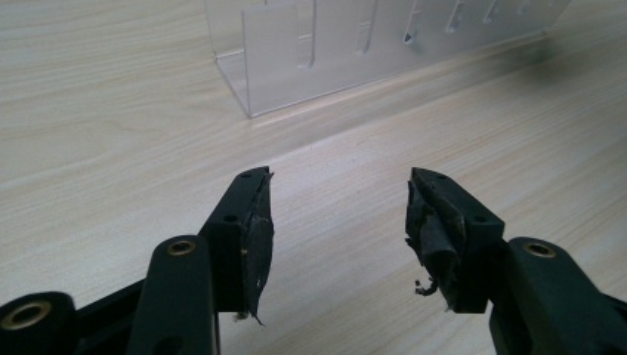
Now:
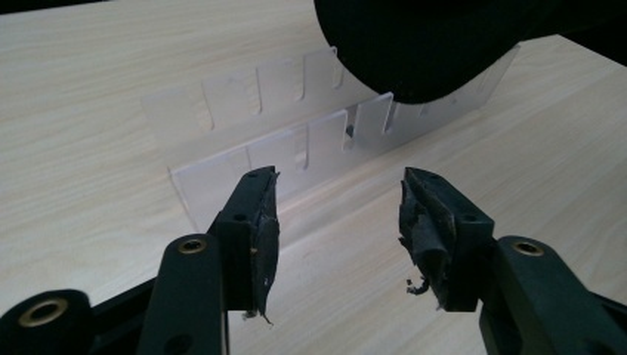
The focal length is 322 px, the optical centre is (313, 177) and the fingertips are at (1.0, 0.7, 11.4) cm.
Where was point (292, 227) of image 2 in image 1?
[345, 116]
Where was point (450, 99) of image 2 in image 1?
[519, 7]
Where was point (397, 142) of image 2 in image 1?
[459, 46]
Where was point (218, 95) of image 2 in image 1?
out of view
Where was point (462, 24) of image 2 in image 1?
out of view
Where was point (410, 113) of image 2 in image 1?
[477, 13]
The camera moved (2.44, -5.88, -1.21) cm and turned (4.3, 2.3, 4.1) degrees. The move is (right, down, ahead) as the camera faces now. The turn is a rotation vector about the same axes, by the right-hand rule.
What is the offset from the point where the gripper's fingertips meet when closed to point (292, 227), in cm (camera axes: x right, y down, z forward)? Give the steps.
Same point in image 1: (345, 116)
Lens distortion: small
Without the rotation = (345, 116) rotated by (-4.3, -2.3, -4.1) degrees = (328, 139)
Disparity in y = 139 - 227 = -88 px
Pixels from centre = 139 - 177 = -38 px
Depth = (focal length * move down - pixels from centre * move ahead) / disparity = (322 * (-5.88) - (-38) * (-1.21)) / (-88) = (-1893.36 - 45.98) / (-88) = -1939.34 / (-88) = 22.0 cm
Right of the camera = (x - centre x) * depth / focal length = (292 - 313) * 22.0 / 322 = -1.4 cm
Down from the camera = (y - centre y) * depth / focal length = (227 - 177) * 22.0 / 322 = 3.4 cm
From the fingertips = (right, down, depth) - fingertips = (-1.4, 3.4, 22.0) - (1.0, 0.7, 11.4) = (-2.4, 2.7, 10.6) cm
Between the fingers? no
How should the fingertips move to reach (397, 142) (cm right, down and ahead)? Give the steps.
Same point in image 1: (459, 46)
Lens distortion: small
Without the rotation = (459, 46) rotated by (-4.3, -2.3, -4.1) degrees = (432, 66)
Disparity in y = 66 - 142 = -76 px
Pixels from centre = 66 - 177 = -111 px
Depth = (focal length * move down - pixels from centre * move ahead) / disparity = (322 * (-5.88) - (-111) * (-1.21)) / (-76) = (-1893.36 - 134.31) / (-76) = -2027.67 / (-76) = 26.7 cm
Right of the camera = (x - centre x) * depth / focal length = (397 - 313) * 26.7 / 322 = 7.0 cm
Down from the camera = (y - centre y) * depth / focal length = (142 - 177) * 26.7 / 322 = -2.9 cm
From the fingertips = (right, down, depth) - fingertips = (7.0, -2.9, 26.7) - (1.0, 0.7, 11.4) = (6.0, -3.6, 15.3) cm
Between the fingers? no
